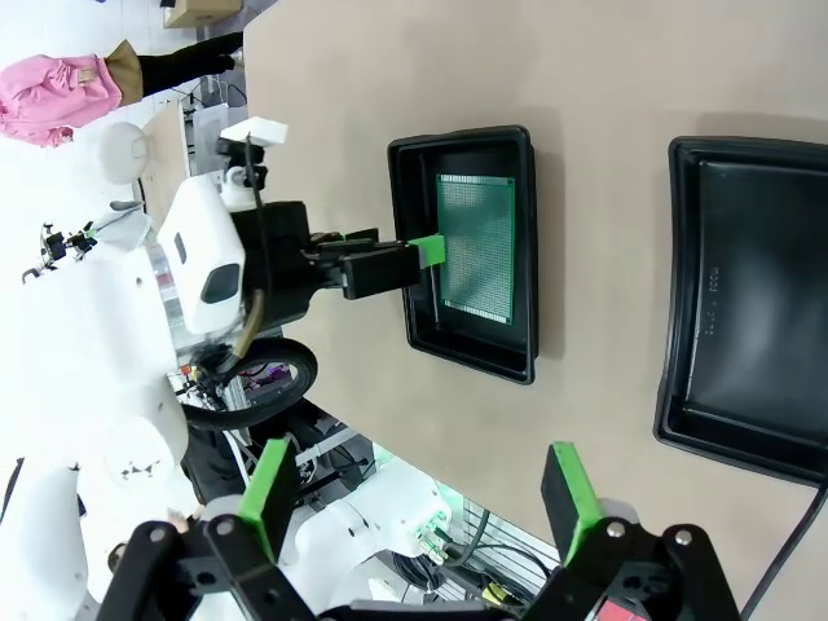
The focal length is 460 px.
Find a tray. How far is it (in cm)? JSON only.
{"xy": [470, 313], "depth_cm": 40.8}
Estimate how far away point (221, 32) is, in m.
2.449
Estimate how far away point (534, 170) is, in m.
0.315
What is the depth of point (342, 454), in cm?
282.1
